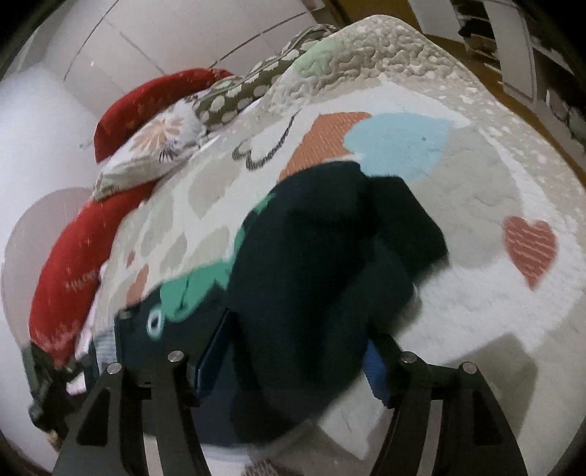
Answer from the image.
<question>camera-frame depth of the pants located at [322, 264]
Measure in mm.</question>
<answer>103 millimetres</answer>
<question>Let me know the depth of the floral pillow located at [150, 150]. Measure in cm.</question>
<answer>48 centimetres</answer>
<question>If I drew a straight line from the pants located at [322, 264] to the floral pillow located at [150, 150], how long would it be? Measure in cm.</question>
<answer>61 centimetres</answer>
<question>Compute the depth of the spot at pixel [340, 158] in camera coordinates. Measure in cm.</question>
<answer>17 centimetres</answer>
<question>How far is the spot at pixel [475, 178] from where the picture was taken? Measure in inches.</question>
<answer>4 inches</answer>
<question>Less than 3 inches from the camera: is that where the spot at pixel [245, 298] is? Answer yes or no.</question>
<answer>no</answer>
